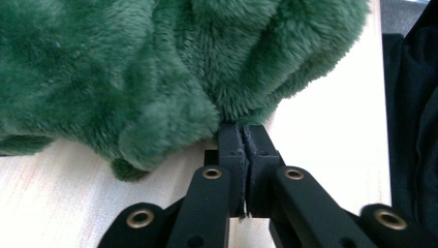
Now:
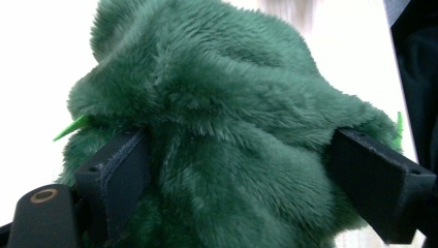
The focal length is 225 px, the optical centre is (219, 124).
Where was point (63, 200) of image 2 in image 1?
on the gripper
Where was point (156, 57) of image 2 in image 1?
out of view
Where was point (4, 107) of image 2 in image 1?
out of view
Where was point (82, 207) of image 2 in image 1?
on the gripper
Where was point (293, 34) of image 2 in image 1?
out of view
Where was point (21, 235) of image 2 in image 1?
on the gripper
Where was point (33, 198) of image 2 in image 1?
on the gripper
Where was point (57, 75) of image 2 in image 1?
out of view
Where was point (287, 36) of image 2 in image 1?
out of view
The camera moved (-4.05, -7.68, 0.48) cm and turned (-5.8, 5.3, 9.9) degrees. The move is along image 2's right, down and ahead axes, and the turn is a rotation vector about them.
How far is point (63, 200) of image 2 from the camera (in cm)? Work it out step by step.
Match in image 1: it moves with the camera, so can't triangulate
Estimated depth ≈ 5.9 cm
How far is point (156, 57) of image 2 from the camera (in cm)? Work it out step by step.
Match in image 1: out of view, so can't triangulate
Estimated depth ≈ 8.3 cm
